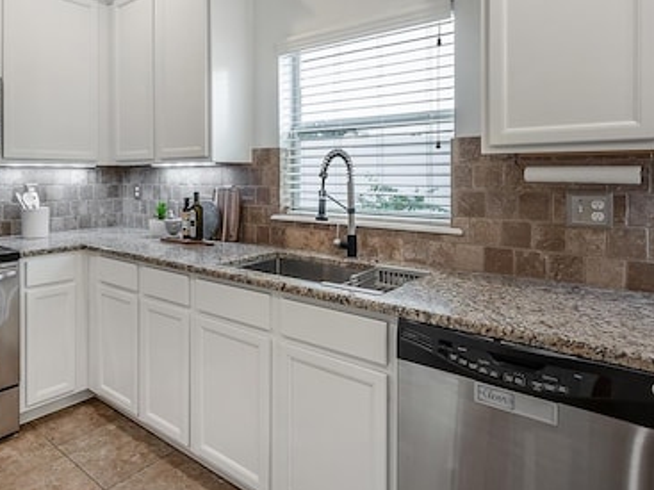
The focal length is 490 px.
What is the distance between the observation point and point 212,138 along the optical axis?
97.8 inches

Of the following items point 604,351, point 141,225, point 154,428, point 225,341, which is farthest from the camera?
point 141,225

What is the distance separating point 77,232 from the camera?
3.14 metres

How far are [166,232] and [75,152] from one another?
781mm

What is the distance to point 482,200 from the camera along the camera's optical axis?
2080 mm

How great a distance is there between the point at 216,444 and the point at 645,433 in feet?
5.01

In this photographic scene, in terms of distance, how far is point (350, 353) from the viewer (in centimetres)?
171

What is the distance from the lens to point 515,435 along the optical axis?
1.44 metres

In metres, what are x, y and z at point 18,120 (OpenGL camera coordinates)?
(-1.80, 0.73, -2.61)

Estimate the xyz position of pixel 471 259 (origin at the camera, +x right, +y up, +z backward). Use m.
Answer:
(0.57, -0.05, -2.13)

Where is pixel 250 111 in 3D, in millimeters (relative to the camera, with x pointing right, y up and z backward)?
(-440, 758, -2693)

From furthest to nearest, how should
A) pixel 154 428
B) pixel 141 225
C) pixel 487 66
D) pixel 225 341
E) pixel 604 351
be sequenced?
pixel 141 225, pixel 154 428, pixel 225 341, pixel 487 66, pixel 604 351

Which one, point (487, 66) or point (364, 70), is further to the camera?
point (364, 70)

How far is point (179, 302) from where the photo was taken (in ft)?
7.26

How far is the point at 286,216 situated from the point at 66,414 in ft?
5.37

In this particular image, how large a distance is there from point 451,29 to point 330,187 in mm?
900

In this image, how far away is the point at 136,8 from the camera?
276 cm

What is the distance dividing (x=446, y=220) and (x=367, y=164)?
455 mm

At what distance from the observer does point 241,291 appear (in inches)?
77.5

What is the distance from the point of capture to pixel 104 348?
8.66ft

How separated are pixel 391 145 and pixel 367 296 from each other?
924 millimetres

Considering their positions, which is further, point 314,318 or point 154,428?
point 154,428
